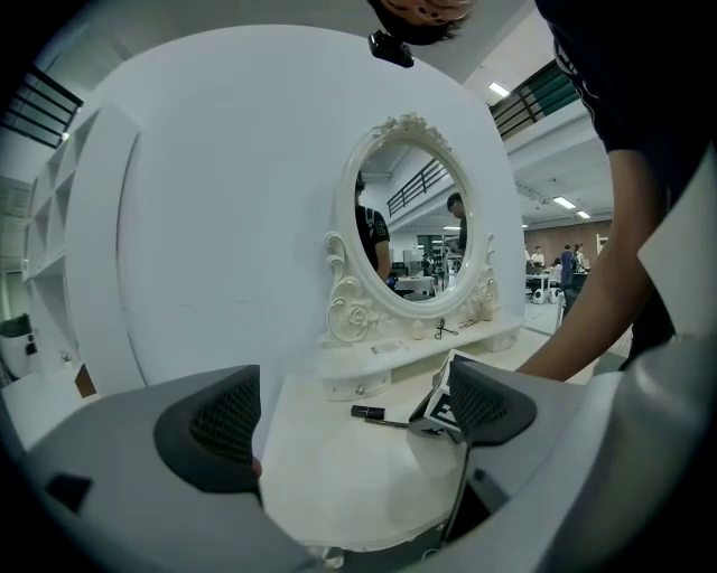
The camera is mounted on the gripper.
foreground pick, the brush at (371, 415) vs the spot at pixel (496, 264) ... brush at (371, 415)
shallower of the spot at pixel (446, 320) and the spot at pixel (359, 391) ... spot at pixel (359, 391)
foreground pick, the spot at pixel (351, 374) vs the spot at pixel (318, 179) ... spot at pixel (351, 374)
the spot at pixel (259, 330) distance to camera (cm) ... 47.1
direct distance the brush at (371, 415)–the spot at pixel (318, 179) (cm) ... 64.0
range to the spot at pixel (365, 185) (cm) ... 46.5
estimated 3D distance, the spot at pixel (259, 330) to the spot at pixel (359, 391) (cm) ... 34.7
